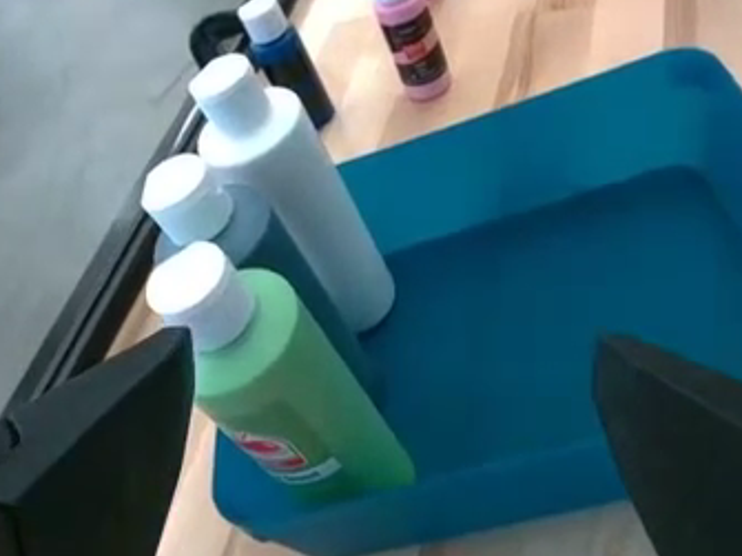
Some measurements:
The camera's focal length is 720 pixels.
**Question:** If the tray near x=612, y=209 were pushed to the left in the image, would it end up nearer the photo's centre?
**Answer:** Yes

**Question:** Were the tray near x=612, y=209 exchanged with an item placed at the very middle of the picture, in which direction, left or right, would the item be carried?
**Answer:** Right

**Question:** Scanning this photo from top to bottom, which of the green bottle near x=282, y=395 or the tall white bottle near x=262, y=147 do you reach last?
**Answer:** The green bottle

